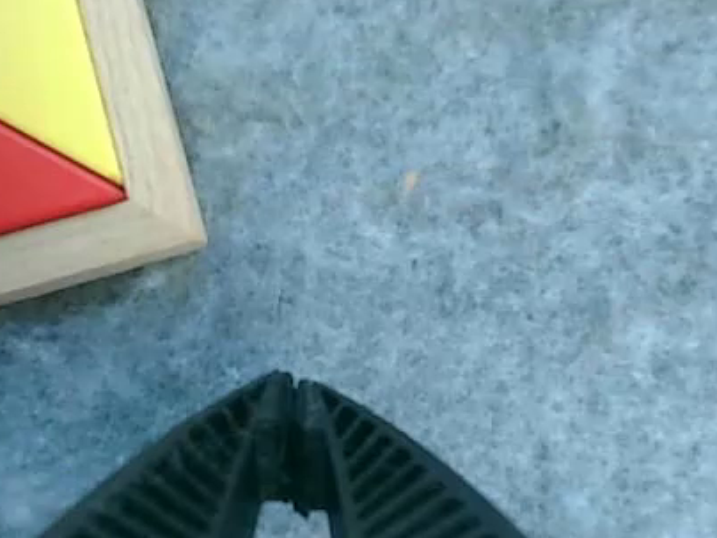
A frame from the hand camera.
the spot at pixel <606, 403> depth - 13.7 cm.
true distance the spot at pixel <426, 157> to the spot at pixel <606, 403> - 5.2 cm.
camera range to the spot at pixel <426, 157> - 14.2 cm.
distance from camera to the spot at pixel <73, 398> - 13.5 cm.
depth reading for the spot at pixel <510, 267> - 14.0 cm.
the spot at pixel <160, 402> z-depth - 13.6 cm.
